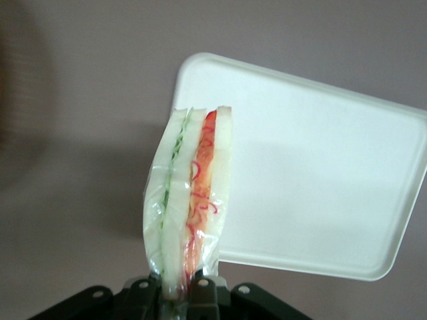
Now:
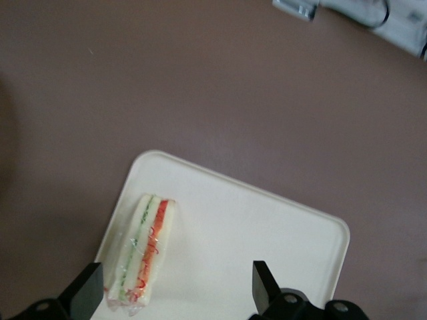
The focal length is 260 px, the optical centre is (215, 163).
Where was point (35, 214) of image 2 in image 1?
[89, 141]
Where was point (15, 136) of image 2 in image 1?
[46, 56]
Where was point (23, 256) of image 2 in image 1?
[87, 184]
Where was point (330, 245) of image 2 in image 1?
[412, 145]
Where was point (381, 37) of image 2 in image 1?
out of view
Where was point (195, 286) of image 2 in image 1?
[263, 200]
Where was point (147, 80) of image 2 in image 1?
out of view
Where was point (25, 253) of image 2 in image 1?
[89, 182]
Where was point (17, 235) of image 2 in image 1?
[76, 165]
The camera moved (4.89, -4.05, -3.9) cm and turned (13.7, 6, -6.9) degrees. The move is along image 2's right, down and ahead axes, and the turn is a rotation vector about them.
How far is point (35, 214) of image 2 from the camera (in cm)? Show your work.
Match in image 1: (89, 141)
Lens distortion: small
Without the rotation = (89, 141) rotated by (-13.7, -6, 6.9) degrees = (53, 186)
Disparity in y = 186 - 214 = -28 px
Pixels from centre = 186 - 163 = 23 px
Depth = (focal length * move down - pixels from centre * move ahead) / disparity = (260 * (-4.05) - 23 * (-3.9)) / (-28) = (-1053 - (-89.7)) / (-28) = -963.3 / (-28) = 34.4 cm
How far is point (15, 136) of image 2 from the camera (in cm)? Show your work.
Match in image 1: (46, 56)
Lens distortion: small
Without the rotation = (46, 56) rotated by (-13.7, -6, 6.9) degrees = (30, 98)
Disparity in y = 98 - 136 = -38 px
Pixels from centre = 98 - 163 = -65 px
Depth = (focal length * move down - pixels from centre * move ahead) / disparity = (260 * (-4.05) - (-65) * (-3.9)) / (-38) = (-1053 - 253.5) / (-38) = -1306.5 / (-38) = 34.4 cm
